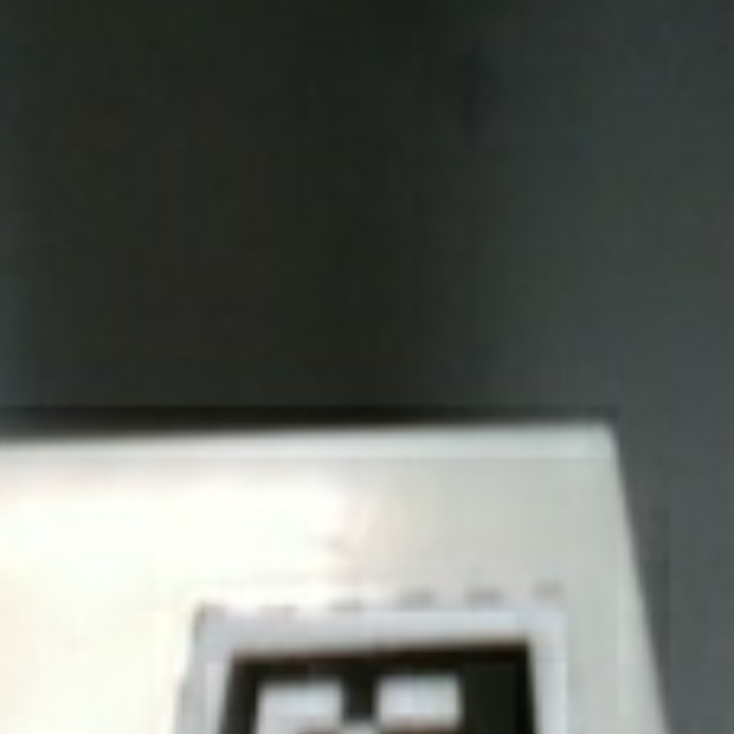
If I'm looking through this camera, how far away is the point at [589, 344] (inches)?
About 5.2 in.
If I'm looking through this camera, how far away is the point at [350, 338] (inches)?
About 5.3 in.
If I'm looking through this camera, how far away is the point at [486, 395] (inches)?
About 5.3 in.
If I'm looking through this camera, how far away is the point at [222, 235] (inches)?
About 5.3 in.
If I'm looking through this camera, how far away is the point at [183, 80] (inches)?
About 5.1 in.
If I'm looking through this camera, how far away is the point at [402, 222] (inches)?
About 5.1 in.
